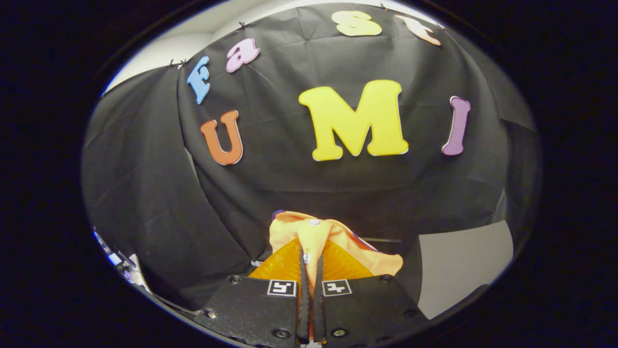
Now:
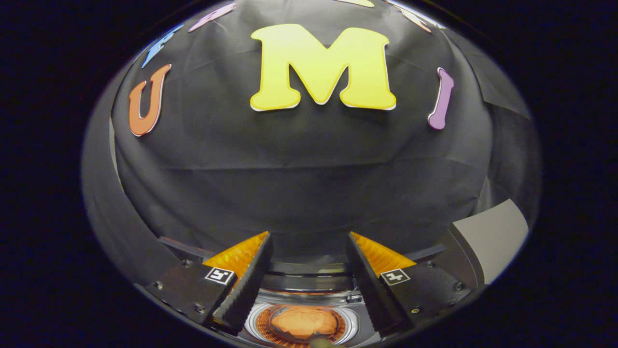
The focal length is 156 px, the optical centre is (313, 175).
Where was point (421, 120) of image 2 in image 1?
[435, 152]
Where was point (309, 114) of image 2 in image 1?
[349, 160]
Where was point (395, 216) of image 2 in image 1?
[415, 223]
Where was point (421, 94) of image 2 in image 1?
[431, 132]
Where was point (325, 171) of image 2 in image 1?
[363, 193]
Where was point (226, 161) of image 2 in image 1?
[299, 187]
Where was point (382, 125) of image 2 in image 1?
[401, 161]
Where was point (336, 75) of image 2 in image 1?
[363, 134]
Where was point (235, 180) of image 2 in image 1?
[305, 198]
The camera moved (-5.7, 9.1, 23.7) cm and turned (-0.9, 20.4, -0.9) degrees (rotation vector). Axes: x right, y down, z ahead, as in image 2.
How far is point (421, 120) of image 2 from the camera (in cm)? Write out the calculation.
Same point in image 1: (435, 152)
Lens distortion: too large to triangulate
Depth by eye ≈ 35.9 cm
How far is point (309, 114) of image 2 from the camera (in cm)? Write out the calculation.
Same point in image 1: (349, 160)
Lens distortion: too large to triangulate
Depth by eye ≈ 33.6 cm
